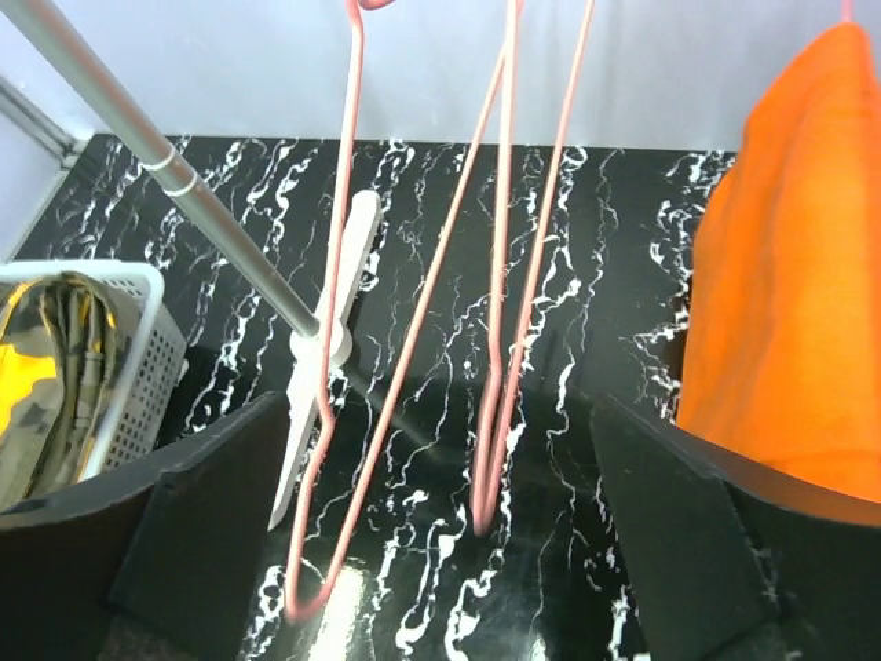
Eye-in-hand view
> Along the approach direction, how far is the camouflage trousers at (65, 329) past the fingertips? Tell me briefly.
Around 210 millimeters to go.
> Left or right: which way must the jaws travel to line up with the camouflage trousers? Tell me briefly.
Left, that's it.
